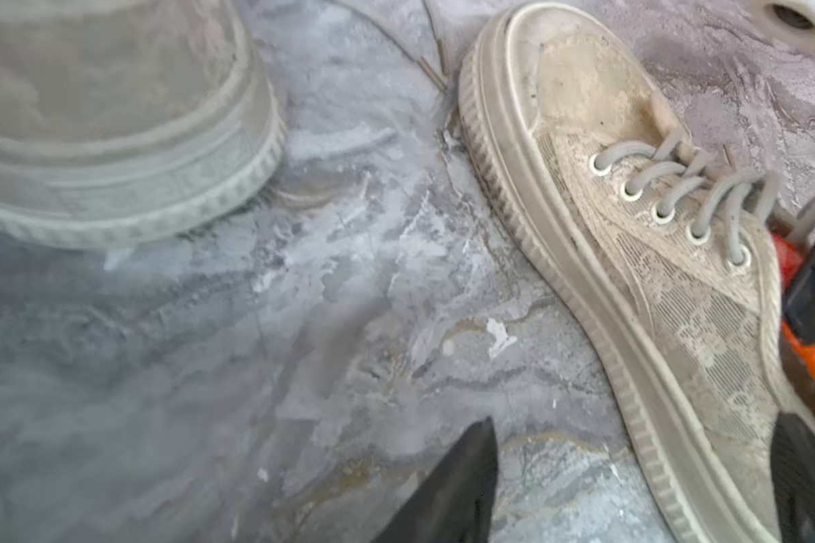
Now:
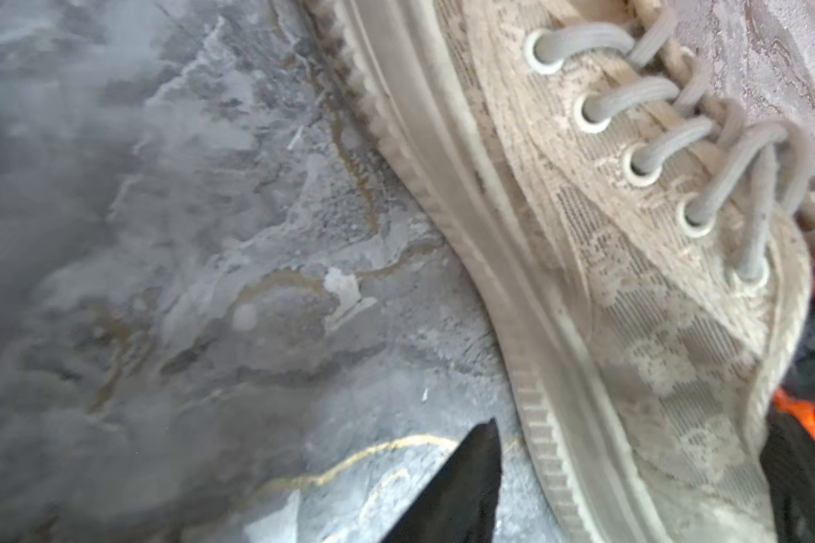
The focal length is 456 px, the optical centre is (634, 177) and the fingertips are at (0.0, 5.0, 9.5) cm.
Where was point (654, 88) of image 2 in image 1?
[663, 167]
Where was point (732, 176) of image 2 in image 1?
[712, 201]
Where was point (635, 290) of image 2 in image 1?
[672, 289]
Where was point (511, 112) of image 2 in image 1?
[585, 198]
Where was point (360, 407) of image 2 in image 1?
[514, 408]
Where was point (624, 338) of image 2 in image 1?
[673, 325]
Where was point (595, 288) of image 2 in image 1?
[648, 293]
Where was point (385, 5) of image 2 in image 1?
[519, 162]
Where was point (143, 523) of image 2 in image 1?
[408, 463]
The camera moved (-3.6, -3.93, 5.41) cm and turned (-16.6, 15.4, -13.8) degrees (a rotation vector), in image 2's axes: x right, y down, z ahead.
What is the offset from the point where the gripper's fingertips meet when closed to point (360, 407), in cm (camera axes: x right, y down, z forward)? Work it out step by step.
In image 1: (514, 408)
Lens distortion: small
Corrected for the turn = (514, 408) rotated by (16.6, -15.4, 13.8) degrees = (348, 228)
Shift in y = 228 - 407 = -179 px
Pixels from centre = 228 - 177 = 51 px
Depth = (focal length * move down - pixels from centre * move ahead) / shift = (456 * (-3.93) - 51 * 5.41) / (-179) = (-1792.08 - 275.91) / (-179) = -2067.99 / (-179) = 11.6 cm
Right of the camera ≈ -7.0 cm
Down from the camera ≈ 5.5 cm
From the fingertips = (right, down, depth) - fingertips = (-7.0, 5.5, 11.6) - (0.0, 5.0, 9.5) = (-7.0, 0.5, 2.1) cm
Between the fingers? no
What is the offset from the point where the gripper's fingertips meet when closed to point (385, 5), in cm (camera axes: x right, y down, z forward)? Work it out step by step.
In image 1: (519, 162)
Lens distortion: small, but non-square pixels can throw off triangulation
Estimated depth ≈ 9.4 cm
Right of the camera ≈ -5.1 cm
Down from the camera ≈ -3.3 cm
From the fingertips = (right, down, depth) - fingertips = (-5.1, -3.3, 9.4) - (0.0, 5.0, 9.5) = (-5.1, -8.3, -0.1) cm
Between the fingers? no
